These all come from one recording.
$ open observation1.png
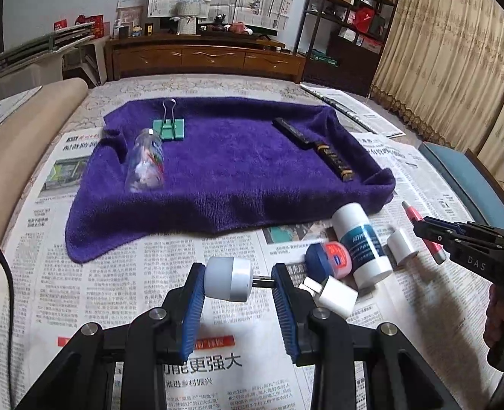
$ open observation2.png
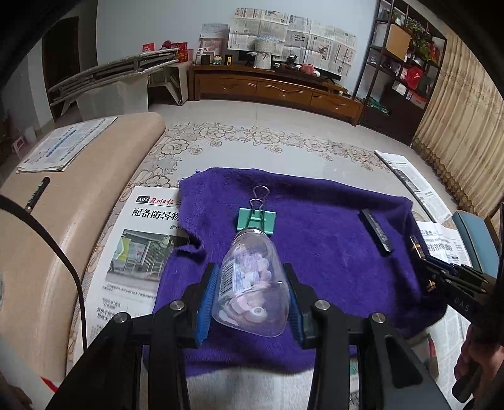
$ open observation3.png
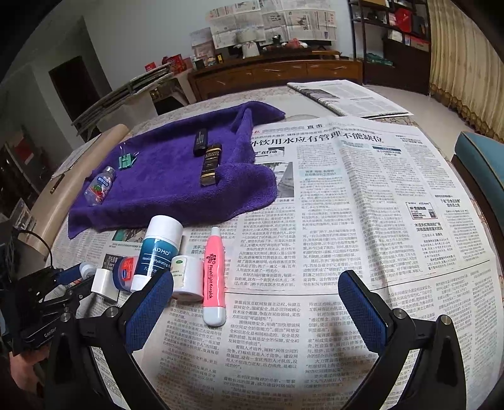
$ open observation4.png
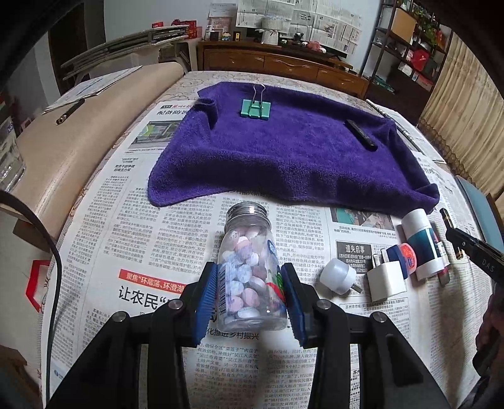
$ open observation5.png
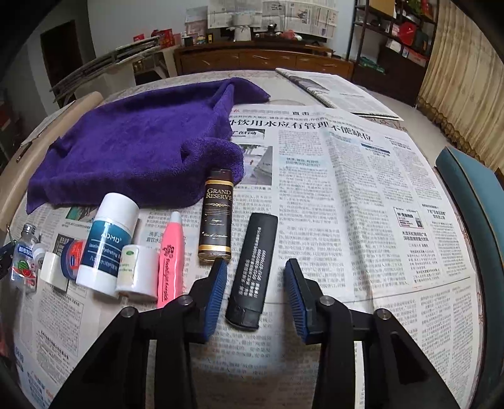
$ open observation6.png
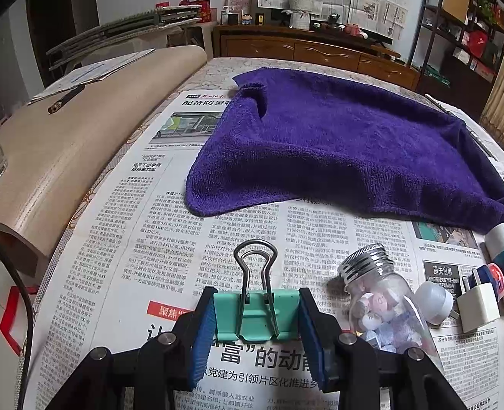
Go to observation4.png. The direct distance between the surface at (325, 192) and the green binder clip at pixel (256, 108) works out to 169 mm.
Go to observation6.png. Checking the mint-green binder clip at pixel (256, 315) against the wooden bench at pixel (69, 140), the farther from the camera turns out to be the wooden bench.
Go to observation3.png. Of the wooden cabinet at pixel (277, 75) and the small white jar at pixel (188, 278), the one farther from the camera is the wooden cabinet.
